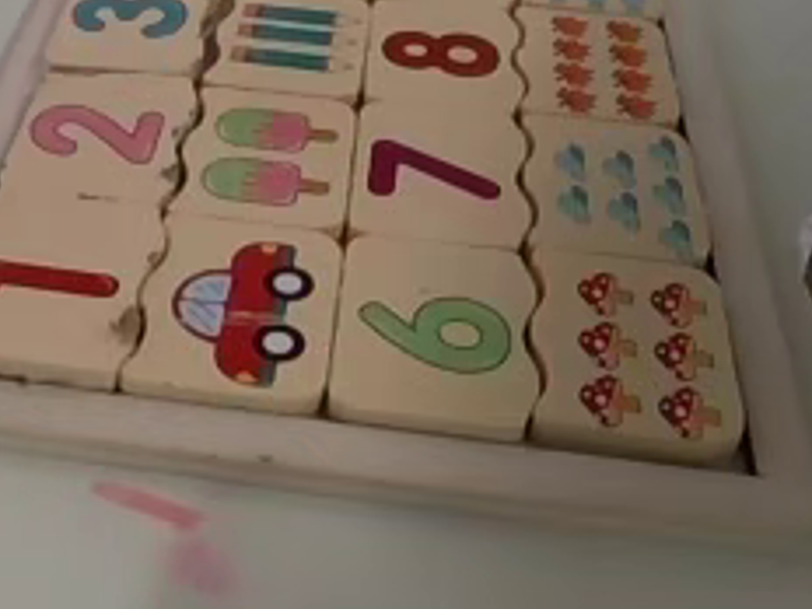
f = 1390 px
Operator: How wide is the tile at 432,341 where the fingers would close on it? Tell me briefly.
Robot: Roughly 1.1in.
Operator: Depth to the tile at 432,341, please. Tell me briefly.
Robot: I'd say 7.7in.
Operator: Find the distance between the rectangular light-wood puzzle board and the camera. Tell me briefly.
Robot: It's roughly 8.8in from the lens.
